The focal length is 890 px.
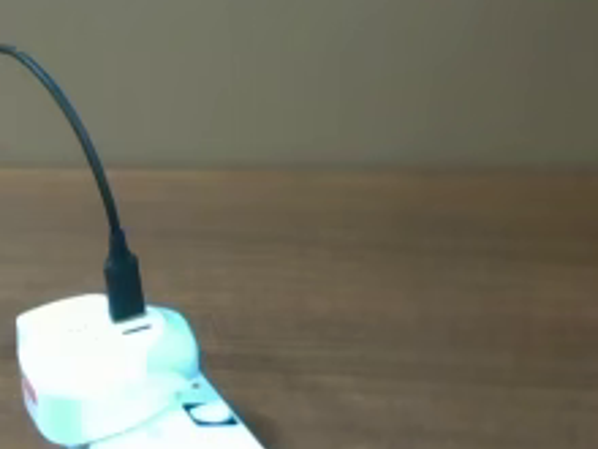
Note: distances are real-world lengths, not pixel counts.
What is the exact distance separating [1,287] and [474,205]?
31.2 centimetres

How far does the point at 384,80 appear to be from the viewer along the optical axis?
0.632 meters

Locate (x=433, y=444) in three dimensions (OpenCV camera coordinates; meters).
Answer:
(0.056, 0.094, 0.393)

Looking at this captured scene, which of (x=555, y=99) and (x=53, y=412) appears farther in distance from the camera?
(x=555, y=99)

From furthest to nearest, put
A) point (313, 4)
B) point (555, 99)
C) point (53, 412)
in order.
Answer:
point (555, 99)
point (313, 4)
point (53, 412)

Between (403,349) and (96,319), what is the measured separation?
0.552 ft

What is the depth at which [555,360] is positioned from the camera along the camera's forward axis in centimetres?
45.5

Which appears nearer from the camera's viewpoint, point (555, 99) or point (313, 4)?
point (313, 4)

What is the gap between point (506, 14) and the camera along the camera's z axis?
61.6 cm

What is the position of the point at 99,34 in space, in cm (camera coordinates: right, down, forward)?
(-14.0, -13.3, 59.9)

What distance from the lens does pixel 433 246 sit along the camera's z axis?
0.553 meters

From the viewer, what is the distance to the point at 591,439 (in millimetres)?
402

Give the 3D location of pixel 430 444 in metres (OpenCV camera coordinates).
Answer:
(0.055, 0.094, 0.393)

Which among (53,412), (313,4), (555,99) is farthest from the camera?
(555,99)

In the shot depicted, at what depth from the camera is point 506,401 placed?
423mm

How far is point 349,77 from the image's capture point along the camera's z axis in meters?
0.629

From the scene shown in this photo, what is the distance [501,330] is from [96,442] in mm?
228

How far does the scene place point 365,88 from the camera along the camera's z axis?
0.633 metres

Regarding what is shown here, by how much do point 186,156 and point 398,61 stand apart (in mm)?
166

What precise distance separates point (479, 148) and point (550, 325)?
21.0 centimetres

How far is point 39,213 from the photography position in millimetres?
566

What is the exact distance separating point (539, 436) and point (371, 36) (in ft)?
1.026
